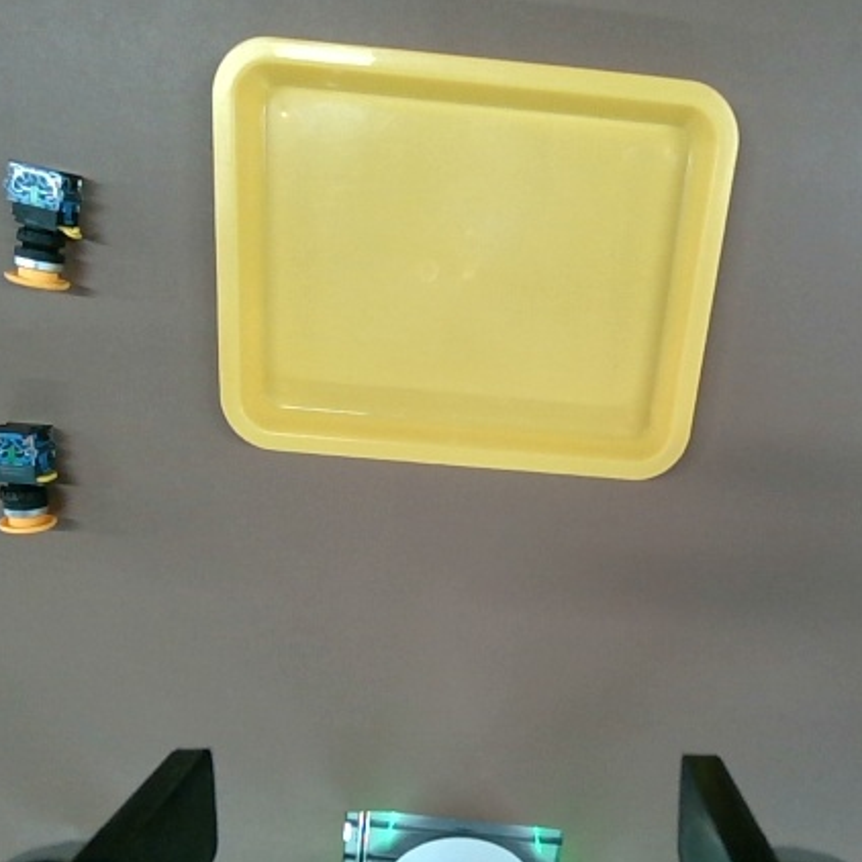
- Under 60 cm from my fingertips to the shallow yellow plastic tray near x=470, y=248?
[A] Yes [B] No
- A
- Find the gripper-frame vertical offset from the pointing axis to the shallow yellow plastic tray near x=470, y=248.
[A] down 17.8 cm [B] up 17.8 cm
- B
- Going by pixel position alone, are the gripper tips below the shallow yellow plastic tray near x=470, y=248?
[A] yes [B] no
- A
